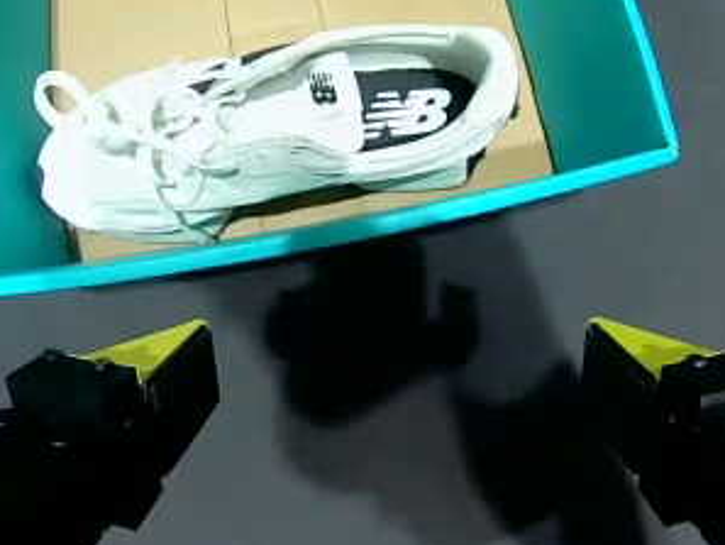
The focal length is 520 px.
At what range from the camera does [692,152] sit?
0.37m

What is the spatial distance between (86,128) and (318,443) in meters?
0.26

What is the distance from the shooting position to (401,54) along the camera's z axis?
0.28m

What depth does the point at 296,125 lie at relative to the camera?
239 mm

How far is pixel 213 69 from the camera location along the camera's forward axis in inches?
10.61

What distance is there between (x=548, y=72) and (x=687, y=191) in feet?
0.57

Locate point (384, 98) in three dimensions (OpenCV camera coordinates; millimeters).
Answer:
(13, -101, 291)

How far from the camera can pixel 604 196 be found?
0.36 metres

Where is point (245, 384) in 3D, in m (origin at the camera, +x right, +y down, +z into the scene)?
(-0.081, 0.081, 0.351)

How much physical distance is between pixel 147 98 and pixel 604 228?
32.9 centimetres

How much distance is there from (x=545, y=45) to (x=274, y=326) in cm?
26.6

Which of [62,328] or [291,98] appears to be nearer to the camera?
[291,98]

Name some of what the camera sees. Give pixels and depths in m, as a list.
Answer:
- white shoe (269, 128): 0.240 m

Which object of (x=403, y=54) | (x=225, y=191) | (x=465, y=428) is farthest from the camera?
(x=465, y=428)

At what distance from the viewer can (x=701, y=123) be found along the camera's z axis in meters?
0.37

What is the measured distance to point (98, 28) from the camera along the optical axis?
0.31 meters

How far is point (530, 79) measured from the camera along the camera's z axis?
0.34 m

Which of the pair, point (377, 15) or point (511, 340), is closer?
point (377, 15)
